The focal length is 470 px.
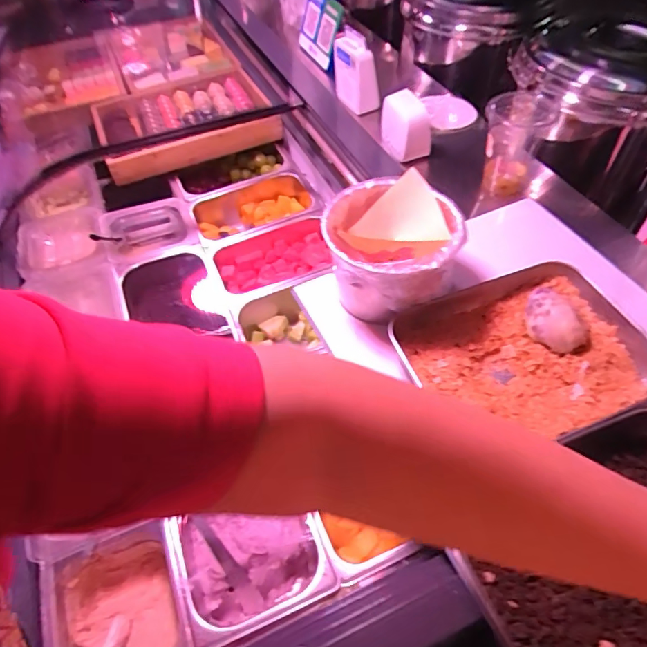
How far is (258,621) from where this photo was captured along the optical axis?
0.536 m

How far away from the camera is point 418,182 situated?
0.588 meters

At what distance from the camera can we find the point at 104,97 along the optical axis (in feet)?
3.700

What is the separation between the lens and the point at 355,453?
0.239 meters

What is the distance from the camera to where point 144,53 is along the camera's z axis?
1.301 m

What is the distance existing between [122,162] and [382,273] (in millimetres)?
789

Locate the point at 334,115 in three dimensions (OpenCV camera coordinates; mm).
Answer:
(23, -445, 1014)

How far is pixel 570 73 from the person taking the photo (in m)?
0.830

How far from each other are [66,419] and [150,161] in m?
0.987

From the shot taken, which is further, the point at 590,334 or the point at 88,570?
the point at 88,570

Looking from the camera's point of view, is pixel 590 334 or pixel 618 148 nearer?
pixel 590 334

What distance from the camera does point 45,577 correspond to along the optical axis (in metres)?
0.575

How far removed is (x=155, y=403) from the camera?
0.678ft

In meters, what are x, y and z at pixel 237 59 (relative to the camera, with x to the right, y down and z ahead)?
(-0.218, -0.668, 1.201)

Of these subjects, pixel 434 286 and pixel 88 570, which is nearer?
pixel 434 286

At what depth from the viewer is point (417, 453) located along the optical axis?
0.778 ft

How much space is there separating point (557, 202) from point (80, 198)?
1.019m

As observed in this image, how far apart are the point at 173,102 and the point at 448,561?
111.0cm

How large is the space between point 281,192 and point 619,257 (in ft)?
2.246

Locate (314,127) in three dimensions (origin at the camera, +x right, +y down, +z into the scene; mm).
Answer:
(-19, -405, 980)

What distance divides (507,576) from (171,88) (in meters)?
1.213

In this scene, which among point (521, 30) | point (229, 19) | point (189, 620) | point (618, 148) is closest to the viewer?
point (189, 620)

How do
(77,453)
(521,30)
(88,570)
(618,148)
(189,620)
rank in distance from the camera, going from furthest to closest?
(521,30)
(618,148)
(88,570)
(189,620)
(77,453)
